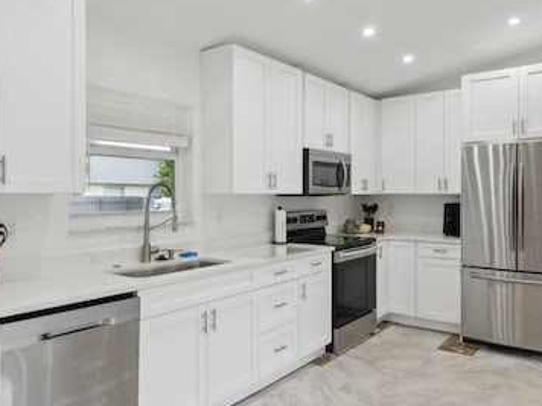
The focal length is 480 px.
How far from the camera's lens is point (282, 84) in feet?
12.7

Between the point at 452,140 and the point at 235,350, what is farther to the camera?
the point at 452,140

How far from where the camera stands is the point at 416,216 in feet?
17.3

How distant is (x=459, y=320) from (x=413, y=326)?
53cm

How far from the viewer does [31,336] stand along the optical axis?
1.94m

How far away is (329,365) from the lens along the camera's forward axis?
3.69 m

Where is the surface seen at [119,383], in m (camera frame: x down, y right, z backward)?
(0.85, -0.71, -2.27)

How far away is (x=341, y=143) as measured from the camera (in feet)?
15.1

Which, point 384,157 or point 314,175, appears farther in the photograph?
point 384,157

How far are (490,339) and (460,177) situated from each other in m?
1.49

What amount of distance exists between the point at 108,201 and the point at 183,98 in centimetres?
94

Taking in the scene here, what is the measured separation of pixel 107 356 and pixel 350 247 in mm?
2426

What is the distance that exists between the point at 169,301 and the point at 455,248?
2934 millimetres

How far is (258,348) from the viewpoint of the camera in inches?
123

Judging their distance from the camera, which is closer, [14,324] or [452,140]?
[14,324]

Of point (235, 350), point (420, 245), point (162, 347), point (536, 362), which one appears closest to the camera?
point (162, 347)

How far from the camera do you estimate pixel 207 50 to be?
3.57 m

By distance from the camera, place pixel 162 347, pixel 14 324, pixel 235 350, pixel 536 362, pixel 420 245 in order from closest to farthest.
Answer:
pixel 14 324 < pixel 162 347 < pixel 235 350 < pixel 536 362 < pixel 420 245

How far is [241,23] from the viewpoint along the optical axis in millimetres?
3357

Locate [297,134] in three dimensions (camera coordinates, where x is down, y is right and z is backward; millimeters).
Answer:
(-581, 234, -4029)

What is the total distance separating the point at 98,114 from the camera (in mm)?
2923

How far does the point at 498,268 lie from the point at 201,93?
2.83 m

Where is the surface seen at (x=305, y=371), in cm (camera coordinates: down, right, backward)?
(128, 27, -357)
